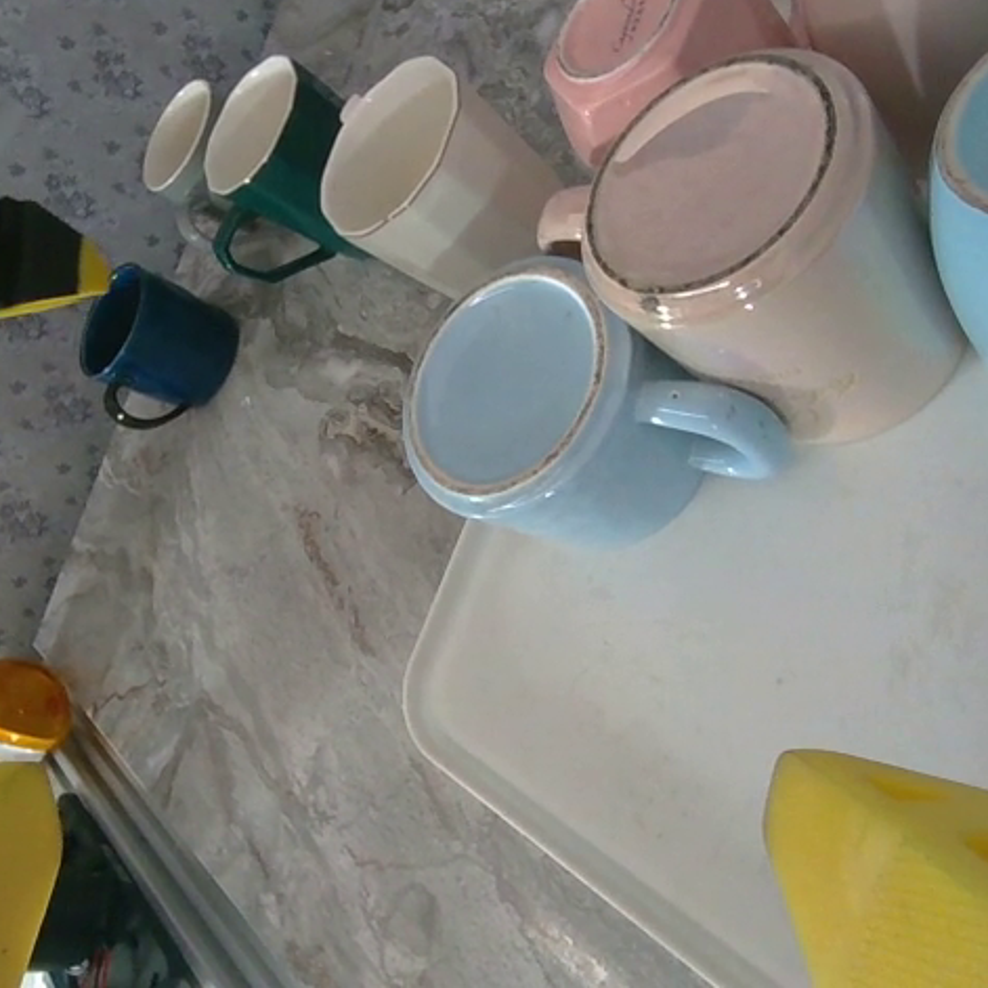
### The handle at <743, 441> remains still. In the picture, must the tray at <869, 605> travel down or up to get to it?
up

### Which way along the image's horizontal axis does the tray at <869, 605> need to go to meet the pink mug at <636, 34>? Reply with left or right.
left

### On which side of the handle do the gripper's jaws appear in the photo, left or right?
left

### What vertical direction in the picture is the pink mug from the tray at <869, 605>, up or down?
up

